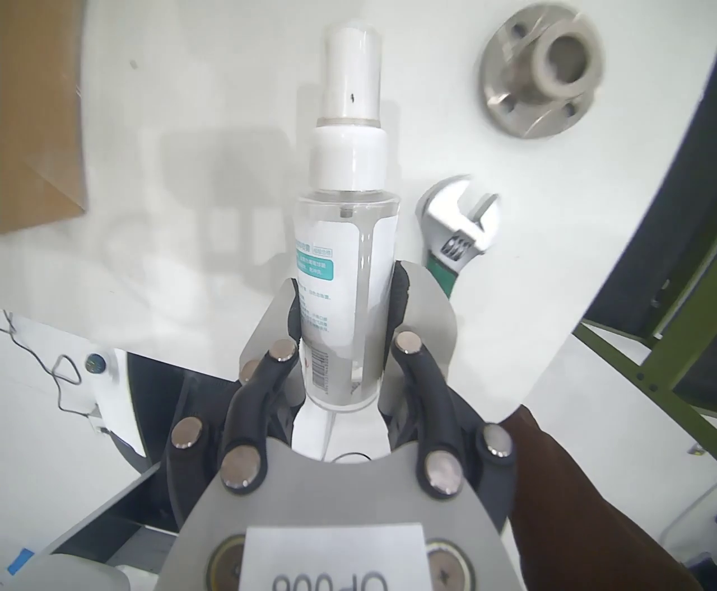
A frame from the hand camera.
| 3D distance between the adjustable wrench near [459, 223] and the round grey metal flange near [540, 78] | 0.07 m. |
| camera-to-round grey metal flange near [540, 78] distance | 0.10 m. |
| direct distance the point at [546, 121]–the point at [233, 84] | 0.15 m. |
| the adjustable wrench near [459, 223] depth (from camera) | 0.14 m. |
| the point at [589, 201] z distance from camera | 0.14 m. |
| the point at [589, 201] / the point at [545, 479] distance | 0.50 m. |
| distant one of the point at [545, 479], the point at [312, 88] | The point at [545, 479]. |
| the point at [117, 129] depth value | 0.14 m. |
